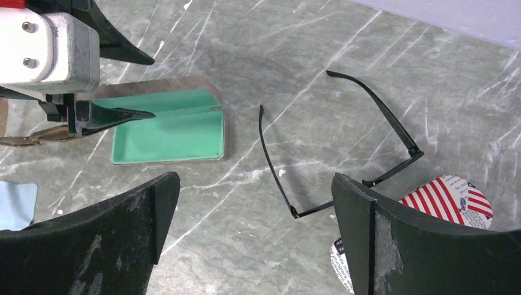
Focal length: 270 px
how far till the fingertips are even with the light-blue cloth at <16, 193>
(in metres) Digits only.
0.115
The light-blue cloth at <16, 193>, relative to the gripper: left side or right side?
left
